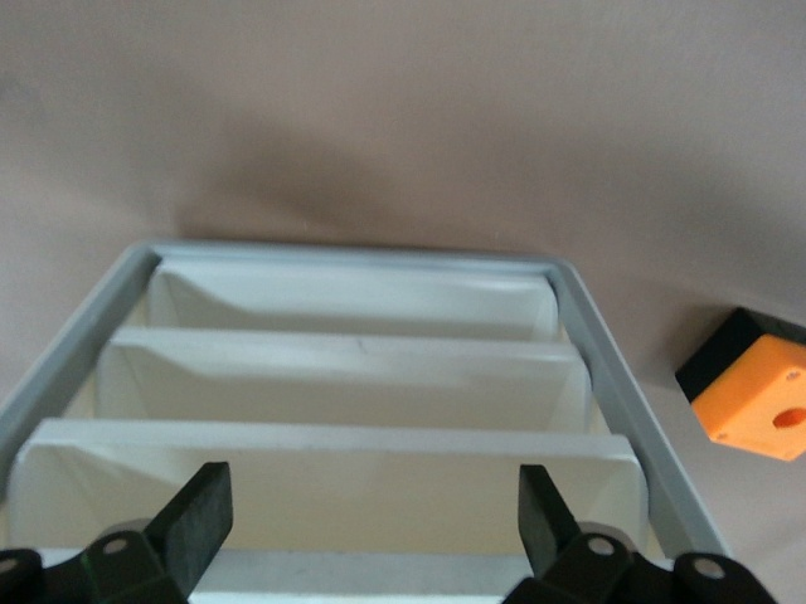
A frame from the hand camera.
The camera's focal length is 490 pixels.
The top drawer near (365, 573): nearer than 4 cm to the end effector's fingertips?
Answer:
yes
